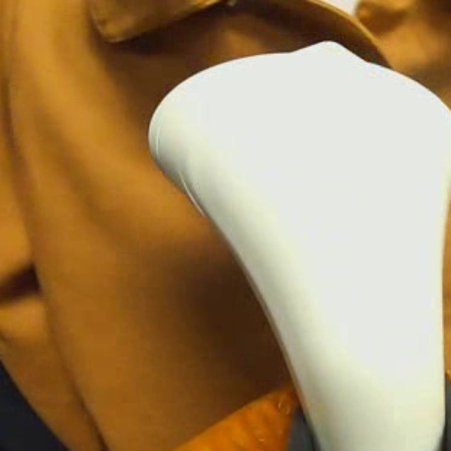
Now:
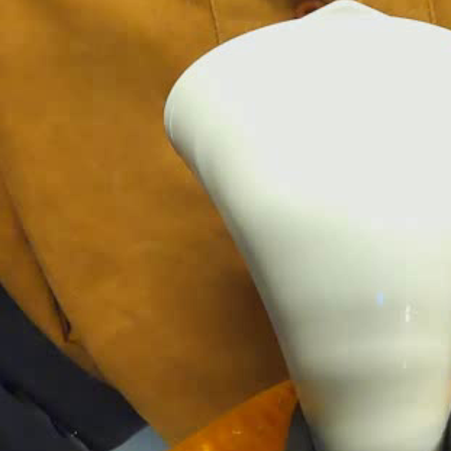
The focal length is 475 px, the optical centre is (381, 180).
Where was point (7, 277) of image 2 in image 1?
[55, 435]
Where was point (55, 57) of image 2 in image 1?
[118, 282]
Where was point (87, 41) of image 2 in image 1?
[151, 273]
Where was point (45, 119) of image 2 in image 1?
[107, 333]
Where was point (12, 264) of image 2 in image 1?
[61, 428]
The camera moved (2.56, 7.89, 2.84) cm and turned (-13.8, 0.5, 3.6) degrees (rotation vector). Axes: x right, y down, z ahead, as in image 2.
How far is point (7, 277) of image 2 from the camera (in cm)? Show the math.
In image 1: (55, 435)
Lens distortion: too large to triangulate
Estimated depth ≈ 21.6 cm
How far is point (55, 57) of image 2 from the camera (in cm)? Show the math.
In image 1: (118, 282)
Lens distortion: too large to triangulate
Estimated depth ≈ 17.3 cm
